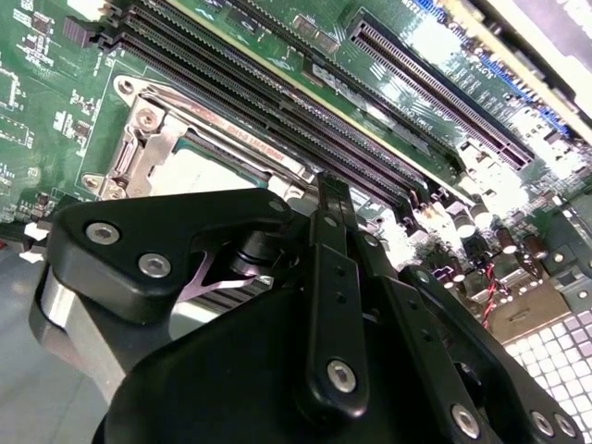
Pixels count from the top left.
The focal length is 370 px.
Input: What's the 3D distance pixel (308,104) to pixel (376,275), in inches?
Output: 2.8 inches.
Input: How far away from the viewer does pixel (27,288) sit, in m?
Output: 0.182 metres.
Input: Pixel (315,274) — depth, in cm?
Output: 8.9 centimetres.
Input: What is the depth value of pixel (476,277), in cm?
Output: 19.5 centimetres.
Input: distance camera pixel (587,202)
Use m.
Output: 0.161 metres.
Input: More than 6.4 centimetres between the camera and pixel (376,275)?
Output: Yes.
